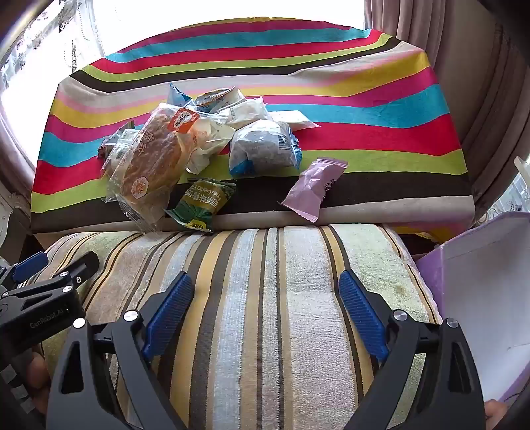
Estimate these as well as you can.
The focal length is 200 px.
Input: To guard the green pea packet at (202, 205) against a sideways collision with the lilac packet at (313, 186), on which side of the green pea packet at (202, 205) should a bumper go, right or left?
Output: right
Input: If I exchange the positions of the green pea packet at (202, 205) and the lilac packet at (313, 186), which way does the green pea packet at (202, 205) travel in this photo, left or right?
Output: right
